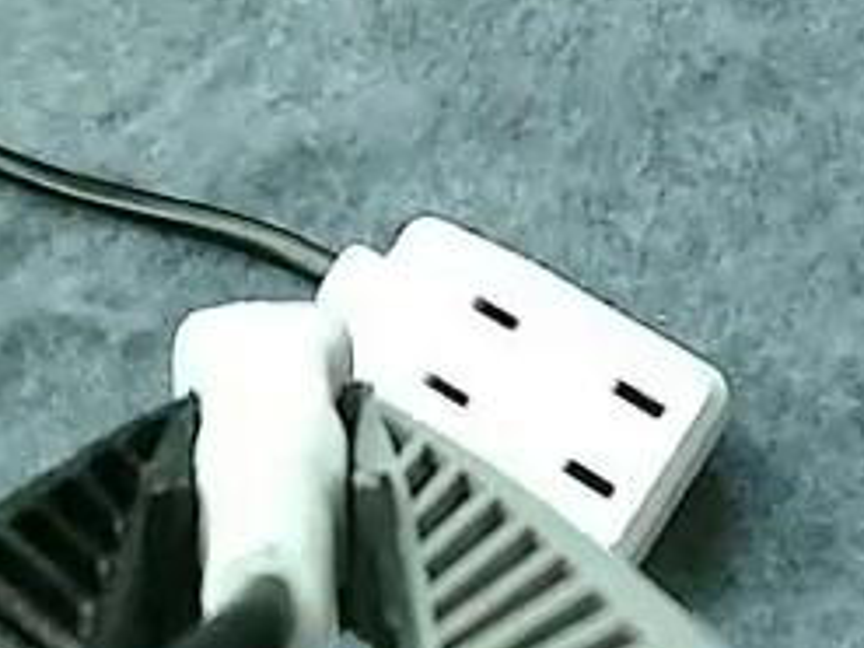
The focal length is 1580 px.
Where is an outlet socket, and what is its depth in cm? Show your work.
Location: (554, 380)
Opposite edges: (344, 256), (693, 477)
Size in the image = sqrt((693 - 344)^2 + (477 - 256)^2) = 413 px
True size: about 5.6 cm
Distance from the camera = focal length * true size / size in the image = 1580 * 5.6 / 413 = 21.4 cm
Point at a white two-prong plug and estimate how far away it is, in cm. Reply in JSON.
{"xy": [260, 471], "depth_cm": 12.1}
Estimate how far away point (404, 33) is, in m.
0.24
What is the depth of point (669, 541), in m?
0.22
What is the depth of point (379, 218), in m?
0.24
